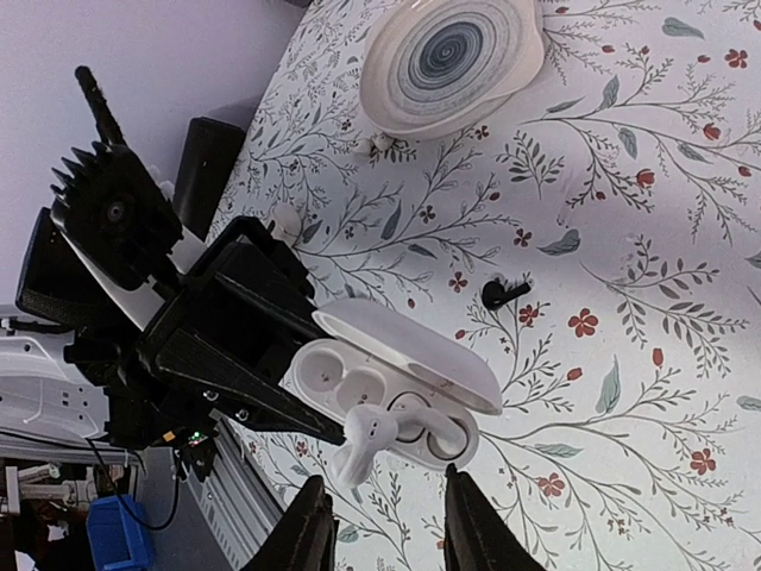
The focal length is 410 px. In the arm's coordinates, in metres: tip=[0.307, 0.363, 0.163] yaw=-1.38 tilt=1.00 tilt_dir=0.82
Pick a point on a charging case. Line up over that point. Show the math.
Charging case: pixel (387, 362)
Going straight down, the gripper lands at: (570, 433)
Gap right in the image ≈ -0.015 m
Gap up in the image ≈ 0.035 m
Image right, in the arm's axes = (cos(yaw), sin(yaw)) = (cos(-1.38), sin(-1.38)) = (0.190, -0.982)
Image up, in the arm's axes = (-sin(yaw), cos(yaw)) = (0.982, 0.190)
Move = gap right · image right + gap up · image up = -0.015 · (0.190, -0.982) + 0.035 · (0.982, 0.190) = (0.032, 0.021) m
Goal = tip + move = (0.307, 0.363) + (0.032, 0.021) = (0.339, 0.384) m
Length of the move = √(0.032² + 0.021²) = 0.038 m
Lined up before the move (within 0.02 m)? 0.038 ≥ 0.02, so no
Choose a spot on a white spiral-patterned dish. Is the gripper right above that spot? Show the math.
White spiral-patterned dish: pixel (445, 60)
Going straight down, the gripper lands at: (570, 433)
Gap right in the image ≈ -0.047 m
Gap up in the image ≈ 0.297 m
Image right, in the arm's axes = (cos(yaw), sin(yaw)) = (cos(-1.38), sin(-1.38)) = (0.190, -0.982)
Image up, in the arm's axes = (-sin(yaw), cos(yaw)) = (0.982, 0.190)
Move = gap right · image right + gap up · image up = -0.047 · (0.190, -0.982) + 0.297 · (0.982, 0.190) = (0.283, 0.103) m
Goal = tip + move = (0.307, 0.363) + (0.283, 0.103) = (0.590, 0.466) m
Length of the move = √(0.283² + 0.103²) = 0.301 m
Lined up (within 0.02 m)? 0.301 ≥ 0.02, so no
